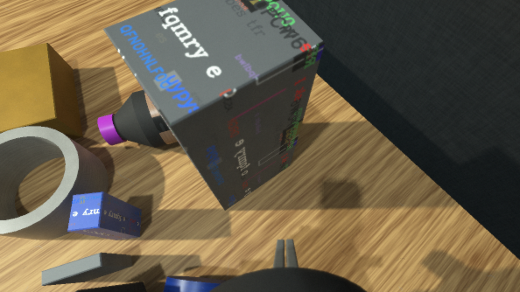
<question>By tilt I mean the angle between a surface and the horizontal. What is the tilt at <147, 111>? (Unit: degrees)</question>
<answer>21</answer>
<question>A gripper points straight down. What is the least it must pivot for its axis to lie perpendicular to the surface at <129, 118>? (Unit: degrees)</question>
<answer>40</answer>
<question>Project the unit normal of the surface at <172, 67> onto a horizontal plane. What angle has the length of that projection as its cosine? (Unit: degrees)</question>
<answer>90</answer>
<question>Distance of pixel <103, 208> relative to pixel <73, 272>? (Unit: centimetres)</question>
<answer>5</answer>
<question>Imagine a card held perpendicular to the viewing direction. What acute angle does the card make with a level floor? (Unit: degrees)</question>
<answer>25</answer>
